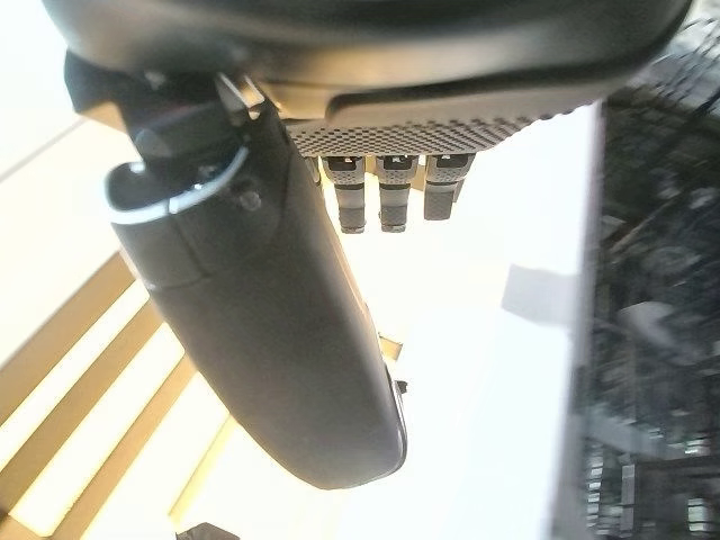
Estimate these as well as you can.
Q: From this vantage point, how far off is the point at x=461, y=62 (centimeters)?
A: 4.6 cm.
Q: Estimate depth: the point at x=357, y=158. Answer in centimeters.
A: 11.5 cm.
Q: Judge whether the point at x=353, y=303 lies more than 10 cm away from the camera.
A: No.
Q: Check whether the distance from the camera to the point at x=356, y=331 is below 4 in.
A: Yes.
